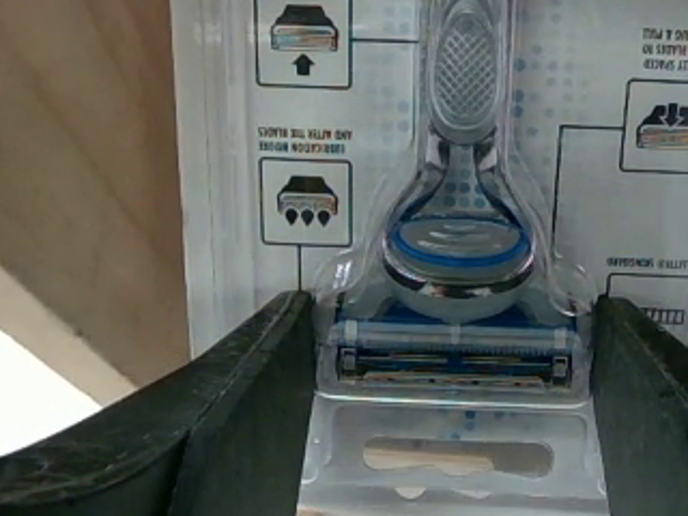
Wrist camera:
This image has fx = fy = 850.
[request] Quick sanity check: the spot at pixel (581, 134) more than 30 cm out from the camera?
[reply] No
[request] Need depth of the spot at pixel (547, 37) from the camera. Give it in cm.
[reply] 13.1
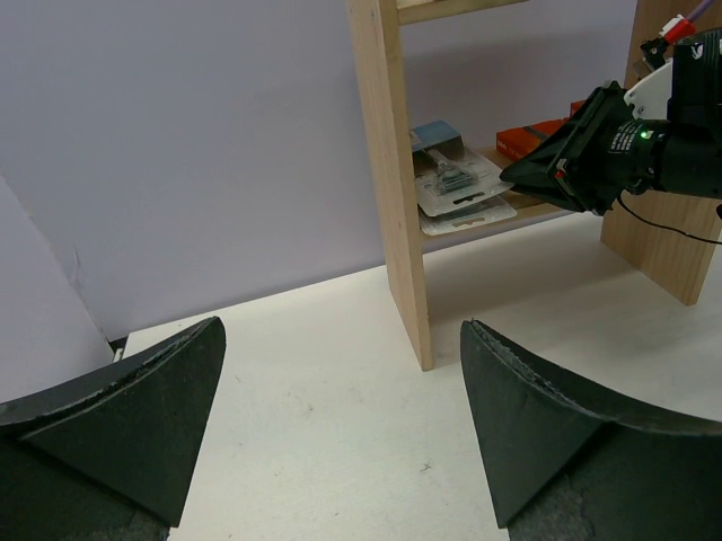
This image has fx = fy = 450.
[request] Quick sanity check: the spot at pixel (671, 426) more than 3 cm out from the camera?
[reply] Yes
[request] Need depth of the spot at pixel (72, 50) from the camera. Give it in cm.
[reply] 55.1
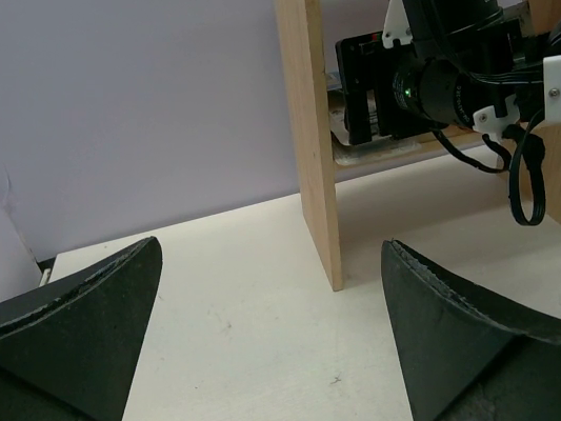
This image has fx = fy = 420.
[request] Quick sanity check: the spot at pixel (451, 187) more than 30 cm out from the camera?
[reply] Yes
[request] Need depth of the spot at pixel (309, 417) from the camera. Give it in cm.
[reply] 46.1
